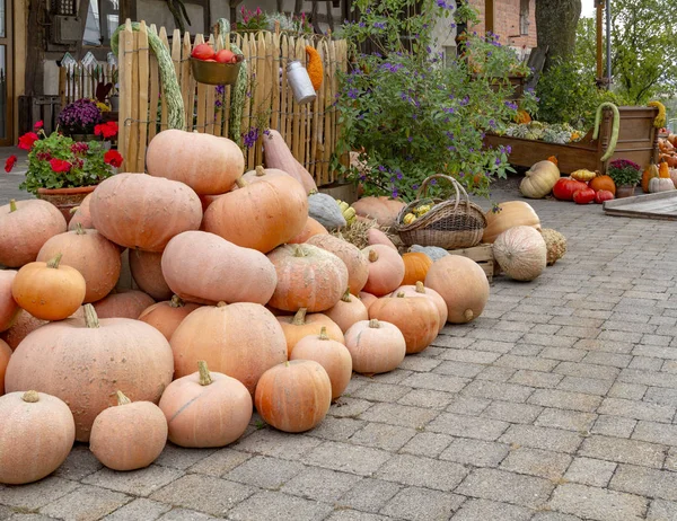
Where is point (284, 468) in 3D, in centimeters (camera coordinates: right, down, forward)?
(-20, 78, 346)

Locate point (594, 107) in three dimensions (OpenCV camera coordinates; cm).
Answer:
(391, -234, 1409)

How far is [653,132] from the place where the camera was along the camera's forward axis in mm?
13062

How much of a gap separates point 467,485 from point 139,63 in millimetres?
3413

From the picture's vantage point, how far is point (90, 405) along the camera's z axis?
3664 millimetres

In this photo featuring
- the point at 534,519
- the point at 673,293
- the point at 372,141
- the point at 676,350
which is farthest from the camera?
the point at 372,141

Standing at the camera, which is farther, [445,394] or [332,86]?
[332,86]

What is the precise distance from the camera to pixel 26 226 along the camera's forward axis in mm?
4520

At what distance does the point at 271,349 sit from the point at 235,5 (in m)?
11.4

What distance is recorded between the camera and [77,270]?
4.23m

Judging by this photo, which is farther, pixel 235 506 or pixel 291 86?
pixel 291 86

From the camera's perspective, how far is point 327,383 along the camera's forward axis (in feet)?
12.8

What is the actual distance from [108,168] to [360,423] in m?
2.43

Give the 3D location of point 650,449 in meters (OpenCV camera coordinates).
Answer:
(1.23, 0.74, 3.63)

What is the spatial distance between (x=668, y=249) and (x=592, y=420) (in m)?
4.92

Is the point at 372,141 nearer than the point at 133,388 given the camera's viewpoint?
No

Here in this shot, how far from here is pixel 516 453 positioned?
3590 millimetres

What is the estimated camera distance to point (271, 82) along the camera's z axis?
716 cm

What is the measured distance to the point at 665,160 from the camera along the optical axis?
569 inches

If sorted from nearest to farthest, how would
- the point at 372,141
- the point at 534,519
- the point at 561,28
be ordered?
the point at 534,519 < the point at 372,141 < the point at 561,28

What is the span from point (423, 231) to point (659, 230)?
3.97 m

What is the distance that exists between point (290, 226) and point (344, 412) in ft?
3.60

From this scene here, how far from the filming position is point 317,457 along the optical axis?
3.58m
